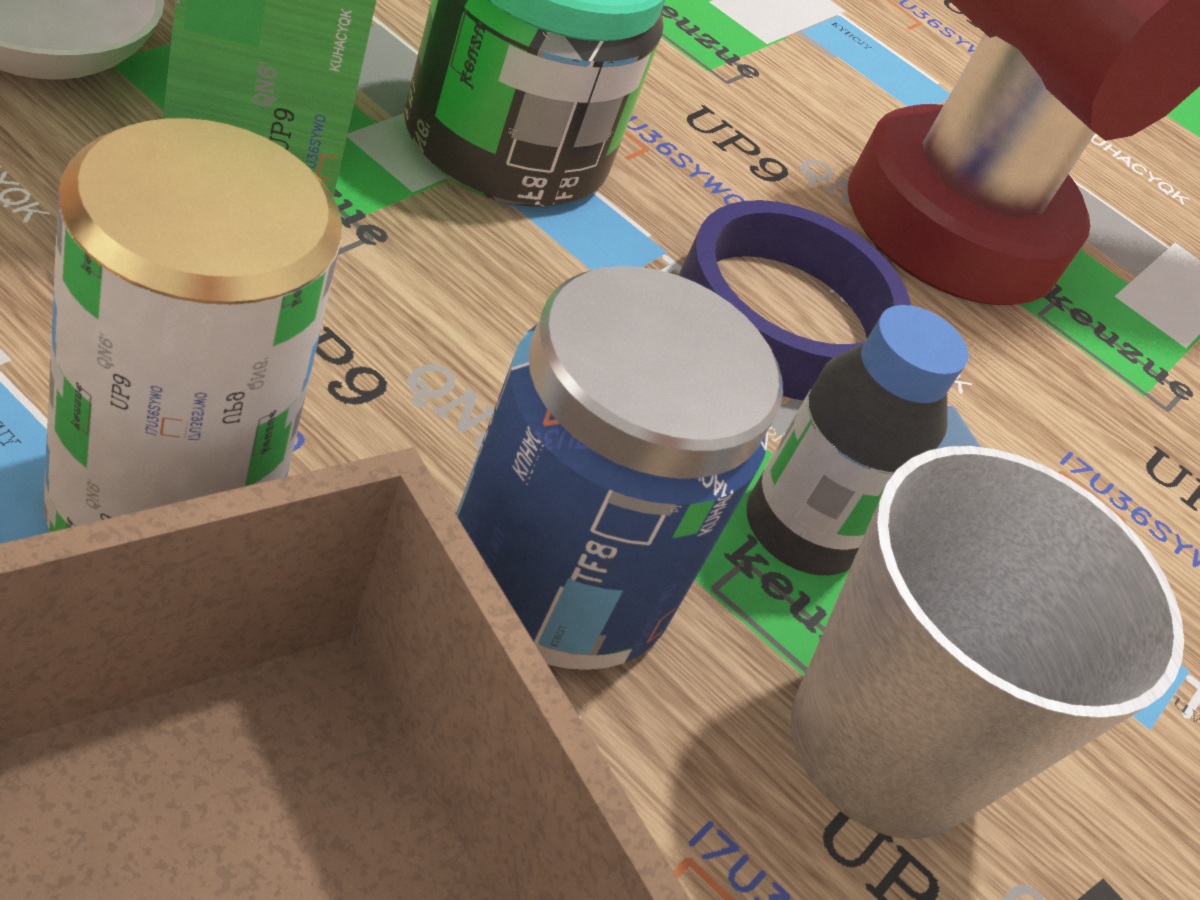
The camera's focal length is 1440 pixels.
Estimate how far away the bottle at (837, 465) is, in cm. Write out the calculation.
True span ≈ 9.9 cm
Edges: (773, 555), (943, 320)
Apparent span = √((943 − 773)² + (555 − 320)²) = 290 px
Distance from the camera = focal length × true span ÷ apparent span = 1440 × 9.9 ÷ 290 = 49.2 cm
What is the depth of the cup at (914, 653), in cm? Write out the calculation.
True span ≈ 11.5 cm
Edges: (791, 730), (1124, 523)
Apparent span = √((1124 − 791)² + (730 − 523)²) = 392 px
Distance from the camera = focal length × true span ÷ apparent span = 1440 × 11.5 ÷ 392 = 42.2 cm
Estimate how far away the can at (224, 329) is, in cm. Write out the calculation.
True span ≈ 6.4 cm
Edges: (52, 321), (319, 334)
Apparent span = √((319 − 52)² + (334 − 321)²) = 267 px
Distance from the camera = focal length × true span ÷ apparent span = 1440 × 6.4 ÷ 267 = 34.5 cm
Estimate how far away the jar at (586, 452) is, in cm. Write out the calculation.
True span ≈ 7.2 cm
Edges: (497, 400), (722, 531)
Apparent span = √((722 − 497)² + (531 − 400)²) = 260 px
Distance from the camera = focal length × true span ÷ apparent span = 1440 × 7.2 ÷ 260 = 39.9 cm
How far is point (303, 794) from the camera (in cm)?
37.8
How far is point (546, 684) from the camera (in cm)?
33.6
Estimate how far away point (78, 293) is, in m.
0.335
